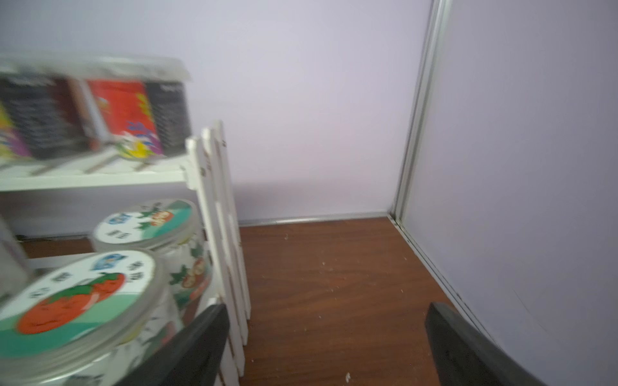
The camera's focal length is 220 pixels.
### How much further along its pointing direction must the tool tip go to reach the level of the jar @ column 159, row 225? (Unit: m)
0.119 meters

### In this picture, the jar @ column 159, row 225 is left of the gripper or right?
Left

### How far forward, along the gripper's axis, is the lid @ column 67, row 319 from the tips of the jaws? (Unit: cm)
2.2 centimeters

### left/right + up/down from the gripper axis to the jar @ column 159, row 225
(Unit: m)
Left: 0.168 meters / down: 0.036 meters

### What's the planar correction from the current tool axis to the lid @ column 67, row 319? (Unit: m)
Left: 0.157 meters / down: 0.032 meters

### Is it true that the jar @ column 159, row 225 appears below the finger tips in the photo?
No

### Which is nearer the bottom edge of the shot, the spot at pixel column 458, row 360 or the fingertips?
The spot at pixel column 458, row 360

